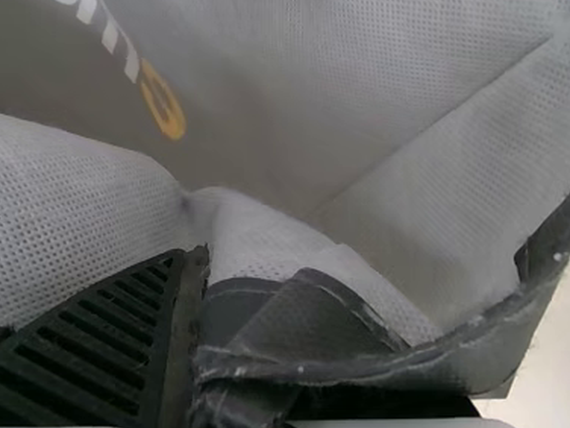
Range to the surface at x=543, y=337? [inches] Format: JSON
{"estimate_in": 16.3}

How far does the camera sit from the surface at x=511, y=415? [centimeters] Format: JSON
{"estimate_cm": 40.8}

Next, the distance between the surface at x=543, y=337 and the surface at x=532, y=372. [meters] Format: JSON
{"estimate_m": 0.025}

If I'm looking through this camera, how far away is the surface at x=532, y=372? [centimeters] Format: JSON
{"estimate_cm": 40.9}

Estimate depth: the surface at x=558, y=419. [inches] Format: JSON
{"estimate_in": 14.7}

